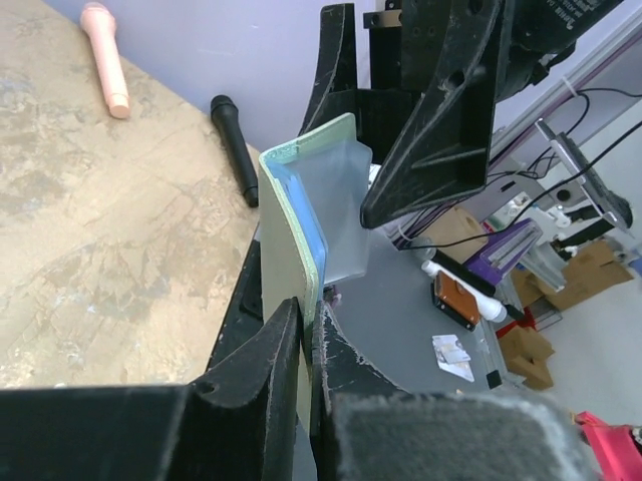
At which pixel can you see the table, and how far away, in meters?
(101, 261), 0.399 meters

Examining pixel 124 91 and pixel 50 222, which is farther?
pixel 124 91

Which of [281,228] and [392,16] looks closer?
[281,228]

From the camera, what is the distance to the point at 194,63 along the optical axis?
0.667m

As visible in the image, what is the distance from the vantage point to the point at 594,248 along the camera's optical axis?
255.1cm

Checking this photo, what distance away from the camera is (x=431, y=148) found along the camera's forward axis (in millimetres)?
196

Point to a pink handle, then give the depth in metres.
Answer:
(105,60), 0.561 metres

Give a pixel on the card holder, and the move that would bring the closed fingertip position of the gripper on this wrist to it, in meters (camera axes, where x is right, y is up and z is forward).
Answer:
[302, 210], offset (-0.002, 0.037, 0.004)

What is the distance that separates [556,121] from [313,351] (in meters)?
0.731

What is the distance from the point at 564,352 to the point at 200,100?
2.763 meters

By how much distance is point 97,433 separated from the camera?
0.030 metres

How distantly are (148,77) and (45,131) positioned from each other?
0.255m

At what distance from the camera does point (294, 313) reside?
12.7 centimetres

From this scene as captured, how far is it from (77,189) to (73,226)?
2.16 inches

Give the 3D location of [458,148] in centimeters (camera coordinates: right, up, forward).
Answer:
(7.1, 5.1, 20.9)

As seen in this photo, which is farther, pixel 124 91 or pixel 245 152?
pixel 245 152

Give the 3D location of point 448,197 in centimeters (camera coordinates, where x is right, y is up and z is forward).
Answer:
(6.5, 2.5, 20.9)

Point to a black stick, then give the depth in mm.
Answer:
[233,150], 643 mm

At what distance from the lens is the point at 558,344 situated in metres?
2.624

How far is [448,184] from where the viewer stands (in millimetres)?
217

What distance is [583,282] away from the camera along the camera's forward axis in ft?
8.441
